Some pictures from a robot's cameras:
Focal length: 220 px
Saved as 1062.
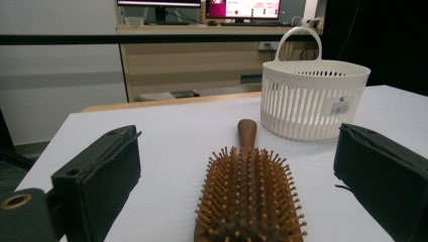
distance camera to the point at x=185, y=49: 1424 millimeters
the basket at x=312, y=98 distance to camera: 293 millimeters
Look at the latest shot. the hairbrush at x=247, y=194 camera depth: 176 millimeters
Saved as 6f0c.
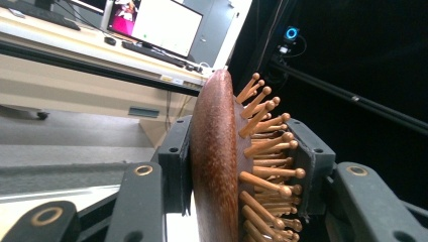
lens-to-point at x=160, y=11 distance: 1548 millimeters
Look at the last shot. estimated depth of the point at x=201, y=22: 1727 millimeters
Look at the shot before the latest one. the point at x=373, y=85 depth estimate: 1448 millimeters
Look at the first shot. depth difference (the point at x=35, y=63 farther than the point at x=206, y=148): 873 millimeters
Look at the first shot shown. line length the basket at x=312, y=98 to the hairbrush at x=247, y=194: 180 millimeters
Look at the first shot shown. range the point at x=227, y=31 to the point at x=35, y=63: 1113 millimeters
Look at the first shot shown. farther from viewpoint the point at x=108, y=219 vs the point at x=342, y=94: the point at x=342, y=94
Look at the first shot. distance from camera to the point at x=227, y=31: 1409 millimeters
